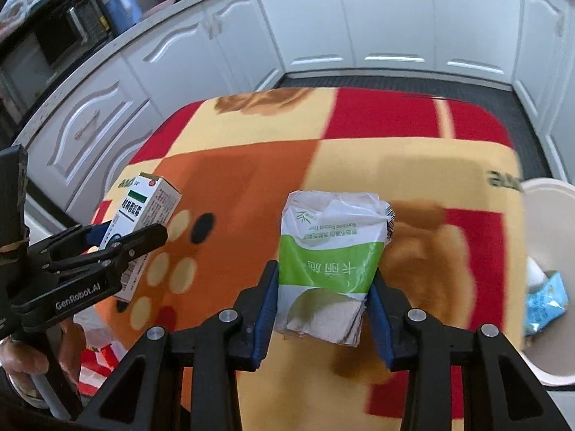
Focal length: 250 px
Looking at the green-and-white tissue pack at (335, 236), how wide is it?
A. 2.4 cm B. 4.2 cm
B. 4.2 cm
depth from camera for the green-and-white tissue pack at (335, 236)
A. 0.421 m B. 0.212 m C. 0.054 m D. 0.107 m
D. 0.107 m
